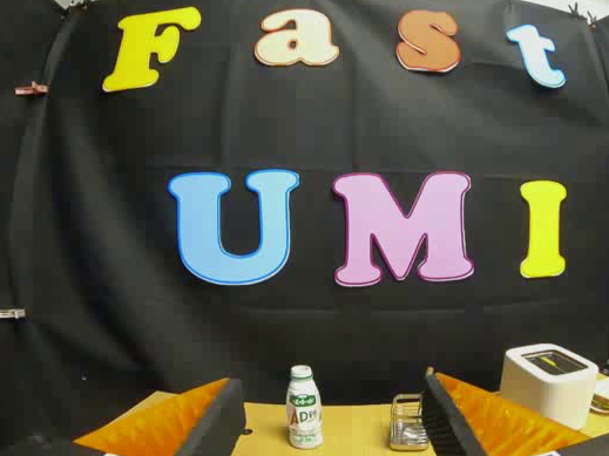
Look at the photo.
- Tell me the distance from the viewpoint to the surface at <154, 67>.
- 92.4 cm.
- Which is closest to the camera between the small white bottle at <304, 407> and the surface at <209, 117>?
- The small white bottle at <304, 407>.
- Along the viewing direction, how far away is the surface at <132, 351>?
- 87.5 cm.
